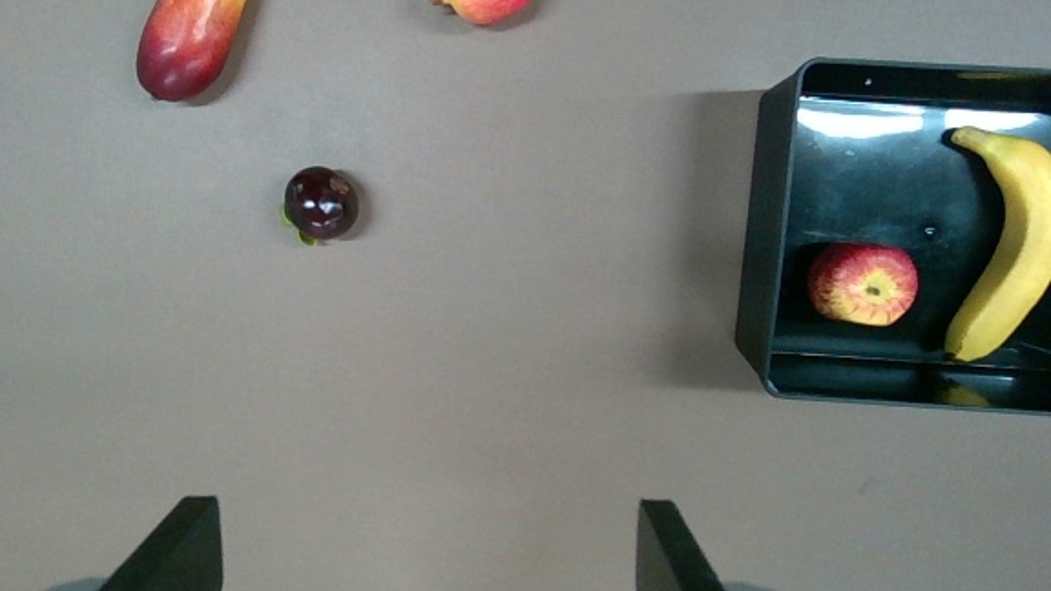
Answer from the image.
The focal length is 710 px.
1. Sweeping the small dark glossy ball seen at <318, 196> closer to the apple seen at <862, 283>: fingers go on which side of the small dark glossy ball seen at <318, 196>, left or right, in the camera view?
left
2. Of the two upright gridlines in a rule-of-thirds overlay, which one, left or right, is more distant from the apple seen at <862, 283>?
left
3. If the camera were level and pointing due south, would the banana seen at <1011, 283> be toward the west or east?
west
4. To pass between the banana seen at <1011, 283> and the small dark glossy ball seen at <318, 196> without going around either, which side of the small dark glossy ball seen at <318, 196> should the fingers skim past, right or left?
right
